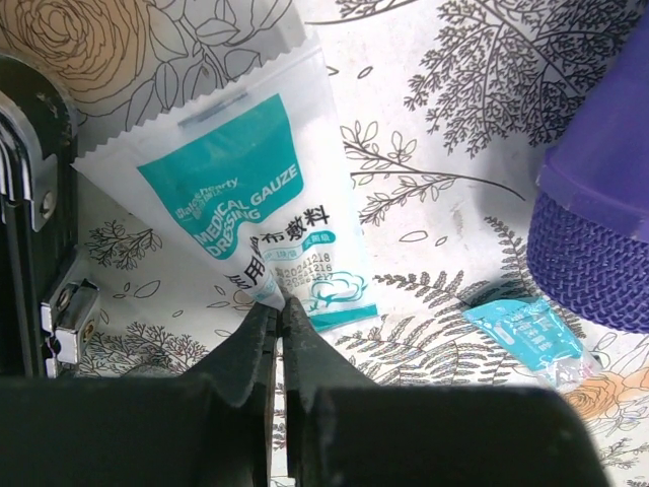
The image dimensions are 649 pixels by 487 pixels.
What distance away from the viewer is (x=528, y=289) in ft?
0.52

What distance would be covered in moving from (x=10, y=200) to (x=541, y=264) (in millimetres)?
120

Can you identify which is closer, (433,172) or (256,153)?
(256,153)

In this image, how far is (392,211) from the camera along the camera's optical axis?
0.13 metres

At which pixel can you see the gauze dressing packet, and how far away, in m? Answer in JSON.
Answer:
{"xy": [243, 202], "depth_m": 0.105}

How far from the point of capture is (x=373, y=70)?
107 mm

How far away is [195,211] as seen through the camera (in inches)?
3.98

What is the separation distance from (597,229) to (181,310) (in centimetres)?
12.1

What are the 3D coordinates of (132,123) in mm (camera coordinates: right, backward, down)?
(-49, -107, -31)

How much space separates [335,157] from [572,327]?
0.12 metres

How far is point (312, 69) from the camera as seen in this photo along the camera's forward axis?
9.6 centimetres

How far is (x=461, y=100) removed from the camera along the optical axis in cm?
11.5

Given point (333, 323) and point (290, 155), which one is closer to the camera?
point (290, 155)

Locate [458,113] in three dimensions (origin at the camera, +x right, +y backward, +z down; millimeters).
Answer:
(34, -116, -34)

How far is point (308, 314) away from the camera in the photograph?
0.15 metres

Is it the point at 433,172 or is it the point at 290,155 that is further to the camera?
the point at 433,172

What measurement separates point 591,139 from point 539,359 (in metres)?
0.10

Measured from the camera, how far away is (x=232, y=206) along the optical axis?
0.10 metres
